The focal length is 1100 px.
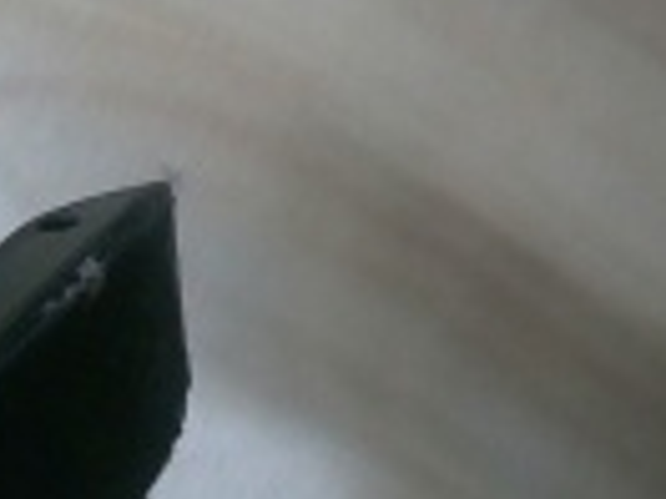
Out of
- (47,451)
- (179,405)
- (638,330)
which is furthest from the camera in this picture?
(638,330)

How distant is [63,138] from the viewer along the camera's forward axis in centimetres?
13.4

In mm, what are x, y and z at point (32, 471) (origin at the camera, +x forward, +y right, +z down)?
(76, -19, 14)

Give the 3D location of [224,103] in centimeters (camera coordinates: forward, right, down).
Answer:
(13.1, -1.2, -1.7)

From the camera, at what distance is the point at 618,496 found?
0.414 feet

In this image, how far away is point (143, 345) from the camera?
94 mm

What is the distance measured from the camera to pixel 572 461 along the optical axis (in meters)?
0.127

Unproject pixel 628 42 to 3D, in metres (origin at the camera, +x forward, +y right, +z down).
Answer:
(0.125, 0.035, -0.024)

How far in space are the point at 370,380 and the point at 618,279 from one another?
31 mm

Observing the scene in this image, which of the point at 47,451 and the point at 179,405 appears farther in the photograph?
the point at 179,405

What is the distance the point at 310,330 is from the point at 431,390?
16mm

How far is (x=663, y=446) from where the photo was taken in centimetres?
12.6

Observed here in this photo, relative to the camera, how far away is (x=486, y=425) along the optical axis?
12.8 cm

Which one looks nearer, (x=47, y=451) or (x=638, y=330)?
(x=47, y=451)

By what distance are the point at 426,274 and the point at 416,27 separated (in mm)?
29

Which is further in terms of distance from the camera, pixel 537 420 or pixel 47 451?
pixel 537 420

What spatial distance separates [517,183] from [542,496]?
3.7cm

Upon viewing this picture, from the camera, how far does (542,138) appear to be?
0.415ft

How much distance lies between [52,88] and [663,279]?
7.5 centimetres

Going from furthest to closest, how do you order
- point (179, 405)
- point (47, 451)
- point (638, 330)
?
point (638, 330) → point (179, 405) → point (47, 451)

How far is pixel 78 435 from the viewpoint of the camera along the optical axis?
0.082 m

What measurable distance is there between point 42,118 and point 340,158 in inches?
1.38

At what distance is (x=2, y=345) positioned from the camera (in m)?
0.074
